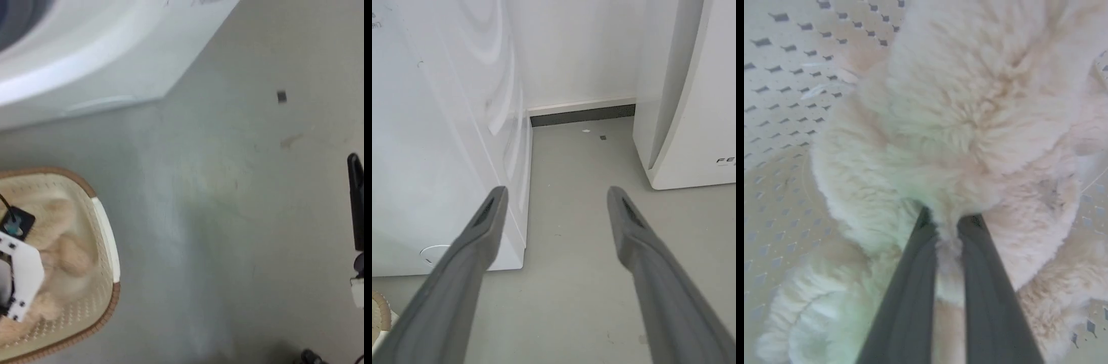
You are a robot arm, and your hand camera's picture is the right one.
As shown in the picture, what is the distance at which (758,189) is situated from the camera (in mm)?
187

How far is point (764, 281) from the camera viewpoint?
171 mm

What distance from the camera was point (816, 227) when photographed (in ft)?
0.71

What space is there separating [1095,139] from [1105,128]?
1.1 cm

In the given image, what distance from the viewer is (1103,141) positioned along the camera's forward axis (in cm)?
17.8

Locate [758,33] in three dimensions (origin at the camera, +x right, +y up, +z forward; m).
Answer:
(-0.066, 0.059, 0.102)

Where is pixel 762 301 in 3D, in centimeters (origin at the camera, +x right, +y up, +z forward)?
(-10.1, -7.5, 16.5)

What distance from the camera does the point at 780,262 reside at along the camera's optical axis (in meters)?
0.18

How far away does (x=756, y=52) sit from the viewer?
0.359 feet

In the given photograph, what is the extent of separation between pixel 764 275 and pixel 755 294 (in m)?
0.01

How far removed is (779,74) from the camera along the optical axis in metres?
0.13

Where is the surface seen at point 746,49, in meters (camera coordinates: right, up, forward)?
(-0.073, 0.054, 0.105)

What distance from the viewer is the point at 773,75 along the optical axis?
0.13 metres

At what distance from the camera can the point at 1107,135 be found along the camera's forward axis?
6.92 inches
